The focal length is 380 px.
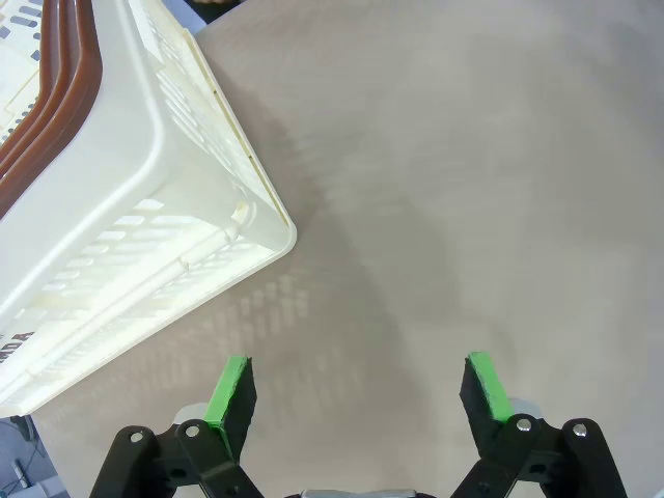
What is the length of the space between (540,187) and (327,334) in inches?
7.24

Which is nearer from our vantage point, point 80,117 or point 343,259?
point 80,117

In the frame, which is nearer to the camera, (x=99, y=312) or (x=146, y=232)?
(x=146, y=232)

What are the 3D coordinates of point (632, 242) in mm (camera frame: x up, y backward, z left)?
(10, -219, -227)

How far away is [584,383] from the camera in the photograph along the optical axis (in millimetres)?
214

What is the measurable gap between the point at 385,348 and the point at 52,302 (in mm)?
201

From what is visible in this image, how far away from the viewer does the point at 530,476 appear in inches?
3.32

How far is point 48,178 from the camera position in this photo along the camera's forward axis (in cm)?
7.7

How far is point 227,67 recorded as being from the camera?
298 mm

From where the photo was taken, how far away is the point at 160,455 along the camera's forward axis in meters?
0.085

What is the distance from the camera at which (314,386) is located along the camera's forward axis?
249 mm

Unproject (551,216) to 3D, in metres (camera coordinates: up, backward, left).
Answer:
(0.028, -0.234, -0.156)

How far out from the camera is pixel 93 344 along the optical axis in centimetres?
23.7

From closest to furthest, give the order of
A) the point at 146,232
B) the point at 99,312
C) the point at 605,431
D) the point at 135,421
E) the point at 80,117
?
the point at 80,117 < the point at 146,232 < the point at 99,312 < the point at 605,431 < the point at 135,421

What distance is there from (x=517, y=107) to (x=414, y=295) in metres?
0.164

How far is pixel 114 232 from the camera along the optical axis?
0.417 ft

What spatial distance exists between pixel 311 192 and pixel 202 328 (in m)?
0.130

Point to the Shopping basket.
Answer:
(136, 208)
